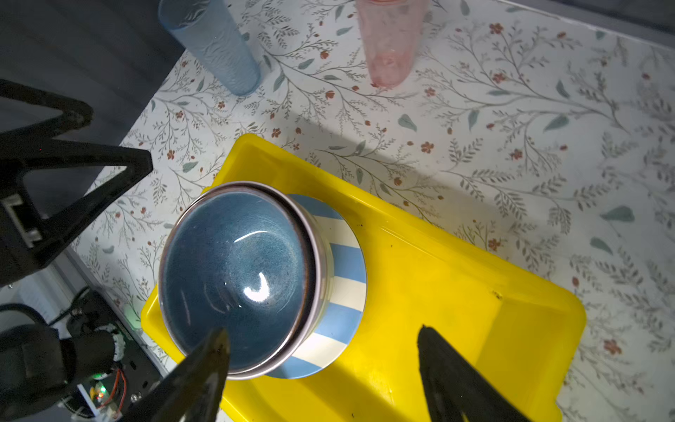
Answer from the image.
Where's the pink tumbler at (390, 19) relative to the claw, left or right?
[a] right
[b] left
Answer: a
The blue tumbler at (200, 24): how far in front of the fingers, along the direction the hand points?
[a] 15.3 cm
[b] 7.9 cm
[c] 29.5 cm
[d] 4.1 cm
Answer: c
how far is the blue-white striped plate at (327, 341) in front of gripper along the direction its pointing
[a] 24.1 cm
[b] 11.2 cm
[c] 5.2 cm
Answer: b
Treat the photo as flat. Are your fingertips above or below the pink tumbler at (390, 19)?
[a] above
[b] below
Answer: b
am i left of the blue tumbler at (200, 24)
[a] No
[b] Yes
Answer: a
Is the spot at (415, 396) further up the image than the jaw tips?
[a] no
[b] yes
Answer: a
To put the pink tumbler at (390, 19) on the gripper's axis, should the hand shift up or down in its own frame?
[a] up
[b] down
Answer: a
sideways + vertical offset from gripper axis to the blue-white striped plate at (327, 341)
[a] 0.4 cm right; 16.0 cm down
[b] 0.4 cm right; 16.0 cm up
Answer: a
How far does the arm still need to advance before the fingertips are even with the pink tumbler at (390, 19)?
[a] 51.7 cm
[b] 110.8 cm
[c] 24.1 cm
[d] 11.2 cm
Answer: c
